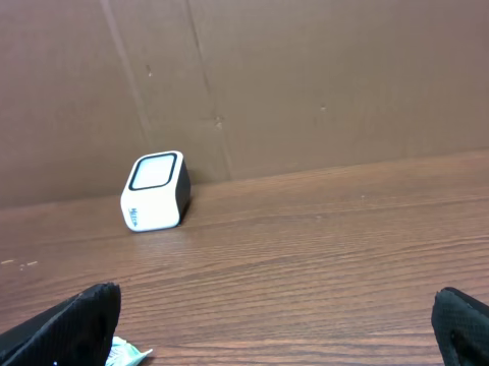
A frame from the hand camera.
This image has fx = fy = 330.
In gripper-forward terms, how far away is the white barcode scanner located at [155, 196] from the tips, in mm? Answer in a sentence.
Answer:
The forward distance from the fingertips along the tool axis to the white barcode scanner located at [155, 196] is 376 millimetres.
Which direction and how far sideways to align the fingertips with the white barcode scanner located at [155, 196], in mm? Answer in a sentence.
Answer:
The sideways correction needed to align the end effector with the white barcode scanner located at [155, 196] is 187 millimetres left.
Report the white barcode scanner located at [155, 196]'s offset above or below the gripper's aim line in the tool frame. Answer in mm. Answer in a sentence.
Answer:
The TCP, moving up or down in the gripper's own frame to center on the white barcode scanner located at [155, 196], needs to go 159 millimetres down.
